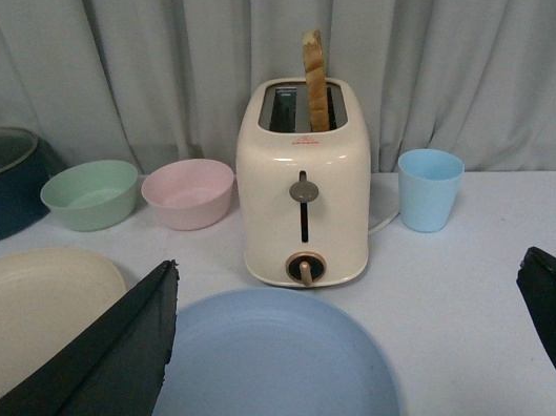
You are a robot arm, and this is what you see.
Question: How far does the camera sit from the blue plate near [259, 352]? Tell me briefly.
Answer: Roughly 36.4 cm from the viewpoint.

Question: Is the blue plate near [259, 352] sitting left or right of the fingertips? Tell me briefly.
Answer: Left!

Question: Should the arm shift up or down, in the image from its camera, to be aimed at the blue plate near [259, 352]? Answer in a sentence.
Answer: I'd say down.

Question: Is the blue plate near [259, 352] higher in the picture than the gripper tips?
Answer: No.

